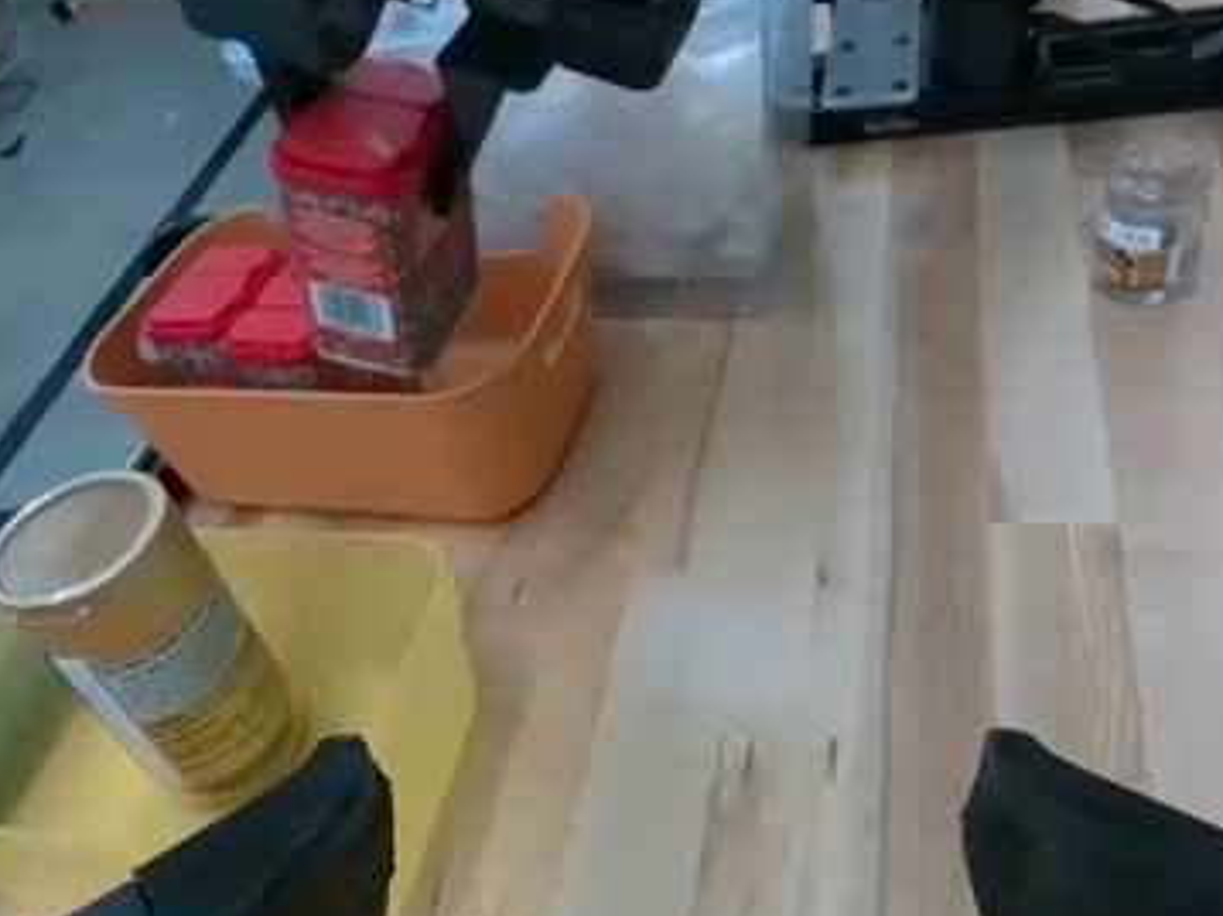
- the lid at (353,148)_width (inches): 1.8
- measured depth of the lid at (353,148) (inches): 13.6
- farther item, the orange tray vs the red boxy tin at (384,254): orange tray
